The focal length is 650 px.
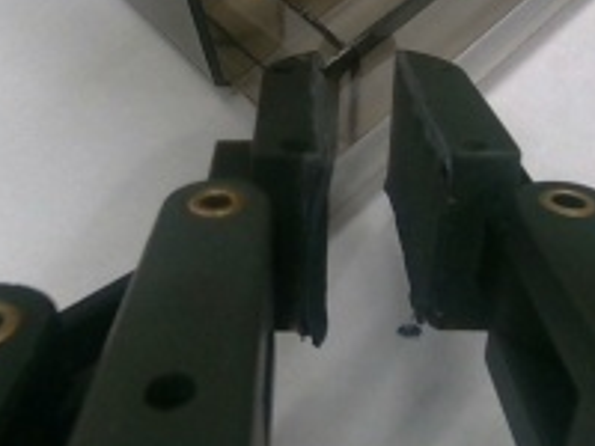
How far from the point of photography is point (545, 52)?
0.127m

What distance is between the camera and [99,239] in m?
0.118

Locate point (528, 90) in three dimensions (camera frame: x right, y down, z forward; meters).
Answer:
(0.045, -0.026, 0.124)

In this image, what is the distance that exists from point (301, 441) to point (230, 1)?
0.235 feet

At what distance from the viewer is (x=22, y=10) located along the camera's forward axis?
138 millimetres

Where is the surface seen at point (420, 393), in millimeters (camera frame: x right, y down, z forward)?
(20, 27, 105)

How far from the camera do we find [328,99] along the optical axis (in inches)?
3.71

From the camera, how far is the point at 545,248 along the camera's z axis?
6.4 cm

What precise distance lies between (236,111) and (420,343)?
0.183ft

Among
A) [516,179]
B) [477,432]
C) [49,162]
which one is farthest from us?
[49,162]

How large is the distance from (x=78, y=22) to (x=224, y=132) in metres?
0.043

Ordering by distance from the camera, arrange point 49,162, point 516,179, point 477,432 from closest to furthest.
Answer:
point 516,179, point 477,432, point 49,162

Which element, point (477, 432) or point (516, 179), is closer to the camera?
point (516, 179)

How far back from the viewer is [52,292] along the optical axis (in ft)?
0.375

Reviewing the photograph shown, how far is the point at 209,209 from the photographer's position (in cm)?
7.2

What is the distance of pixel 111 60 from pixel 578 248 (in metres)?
0.102

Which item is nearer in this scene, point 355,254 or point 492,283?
point 492,283

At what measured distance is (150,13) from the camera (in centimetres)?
12.8

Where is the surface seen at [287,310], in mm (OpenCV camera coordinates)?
(-1, 11, 80)

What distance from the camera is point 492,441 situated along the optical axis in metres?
0.102

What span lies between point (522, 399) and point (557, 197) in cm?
2.3

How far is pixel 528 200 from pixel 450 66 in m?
0.031

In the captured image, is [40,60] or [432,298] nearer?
[432,298]
